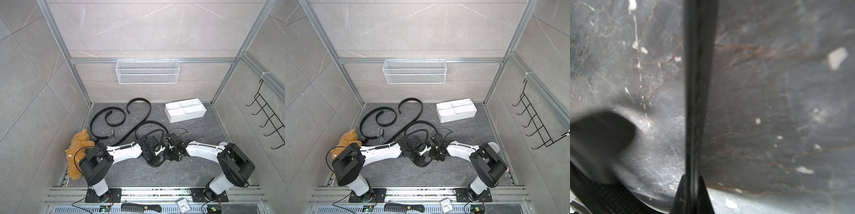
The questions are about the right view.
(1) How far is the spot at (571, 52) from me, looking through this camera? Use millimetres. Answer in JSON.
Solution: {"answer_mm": 83}
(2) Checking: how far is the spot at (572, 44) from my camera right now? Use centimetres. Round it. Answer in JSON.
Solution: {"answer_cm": 8}
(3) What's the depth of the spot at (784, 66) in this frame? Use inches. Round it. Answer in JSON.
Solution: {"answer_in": 2}
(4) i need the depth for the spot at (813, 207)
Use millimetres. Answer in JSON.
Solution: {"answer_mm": 76}
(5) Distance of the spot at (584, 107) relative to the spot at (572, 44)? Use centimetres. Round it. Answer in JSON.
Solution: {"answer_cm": 6}
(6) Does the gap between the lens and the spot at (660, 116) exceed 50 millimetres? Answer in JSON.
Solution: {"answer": true}
